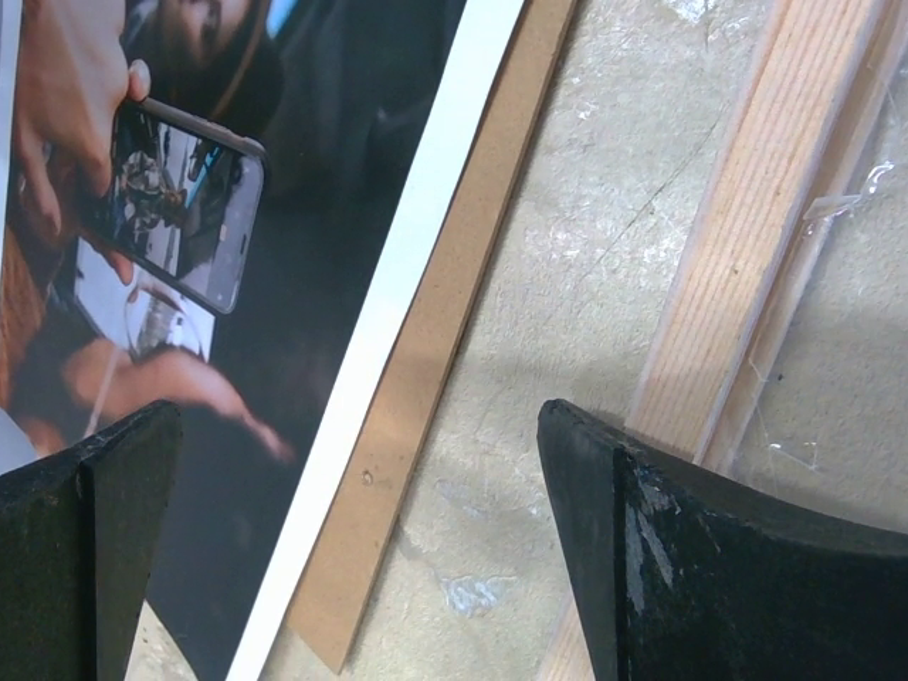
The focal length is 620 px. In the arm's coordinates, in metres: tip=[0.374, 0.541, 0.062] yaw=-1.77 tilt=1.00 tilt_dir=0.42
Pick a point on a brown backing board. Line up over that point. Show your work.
Brown backing board: pixel (356, 531)
Going straight down, the gripper lands at: (455, 388)
Error right in the picture ~ -0.039 m
Error up in the picture ~ -0.056 m
Picture right, in the arm's axes = (cos(yaw), sin(yaw)) = (cos(-1.77), sin(-1.77)) = (-0.198, -0.980)
Picture up, in the arm's axes = (-sin(yaw), cos(yaw)) = (0.980, -0.198)
Move = error right * picture right + error up * picture up = -0.039 * (-0.198, -0.980) + (-0.056) * (0.980, -0.198) = (-0.047, 0.049) m
New position = tip + move = (0.374, 0.541) + (-0.047, 0.049) = (0.327, 0.590) m
Distance to move = sqrt((-0.047)**2 + 0.049**2) = 0.068 m
Lined up before the move (within 0.02 m)? 0.068 >= 0.02, so no
